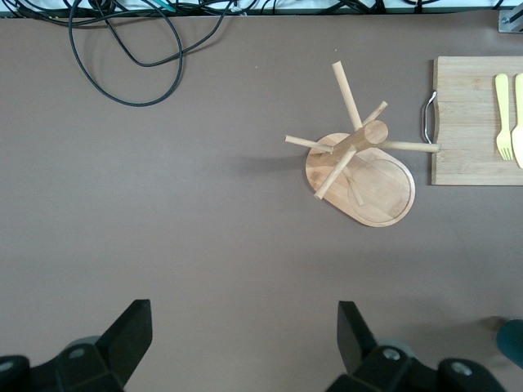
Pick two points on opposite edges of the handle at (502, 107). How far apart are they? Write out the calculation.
True size: about 10.2 cm
Endpoints: (501, 73), (503, 129)
Apparent size = sqrt((503 - 501)^2 + (129 - 73)^2) = 56 px
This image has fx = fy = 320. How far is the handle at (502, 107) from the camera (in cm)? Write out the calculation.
Distance = focal length * true size / apparent size = 320 * 10.2 / 56 = 58.3 cm
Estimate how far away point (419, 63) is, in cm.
60.0
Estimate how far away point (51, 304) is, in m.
0.626
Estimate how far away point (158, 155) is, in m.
0.615
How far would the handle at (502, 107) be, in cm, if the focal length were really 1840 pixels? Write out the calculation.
Distance = focal length * true size / apparent size = 1840 * 10.2 / 56 = 335.1 cm
